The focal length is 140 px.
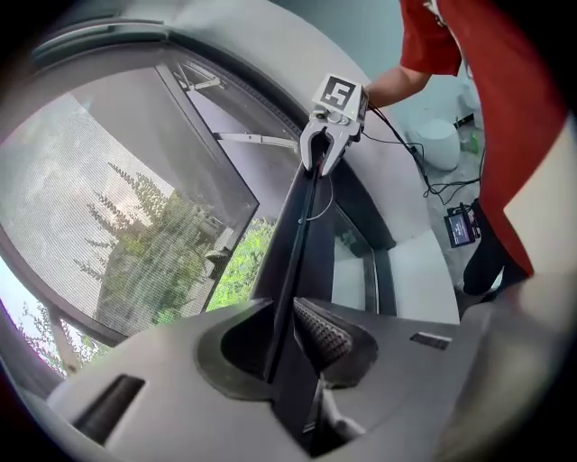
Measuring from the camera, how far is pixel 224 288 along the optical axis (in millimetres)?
517

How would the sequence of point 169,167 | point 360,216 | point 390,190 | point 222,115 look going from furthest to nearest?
point 360,216, point 390,190, point 222,115, point 169,167

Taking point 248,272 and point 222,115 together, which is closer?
point 222,115

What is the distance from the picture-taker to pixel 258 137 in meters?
0.413

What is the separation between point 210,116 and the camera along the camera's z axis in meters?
0.378

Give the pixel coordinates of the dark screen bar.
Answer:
(302, 217)

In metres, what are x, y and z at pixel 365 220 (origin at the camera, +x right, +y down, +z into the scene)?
(0.380, -0.050, 0.617)

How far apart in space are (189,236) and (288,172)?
1.523ft

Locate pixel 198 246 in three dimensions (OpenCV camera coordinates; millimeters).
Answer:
(-290, 52, 399)

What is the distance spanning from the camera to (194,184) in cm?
40.0

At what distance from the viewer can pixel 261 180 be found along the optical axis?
24.52 inches

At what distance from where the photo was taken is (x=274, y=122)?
35.6 cm

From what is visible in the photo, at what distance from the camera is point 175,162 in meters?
0.335

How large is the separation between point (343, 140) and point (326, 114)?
60 millimetres

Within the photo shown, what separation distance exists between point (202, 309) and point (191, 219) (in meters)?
0.284

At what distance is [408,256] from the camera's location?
59.3 centimetres

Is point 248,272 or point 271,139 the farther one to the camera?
point 248,272

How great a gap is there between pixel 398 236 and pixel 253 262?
30.74 inches
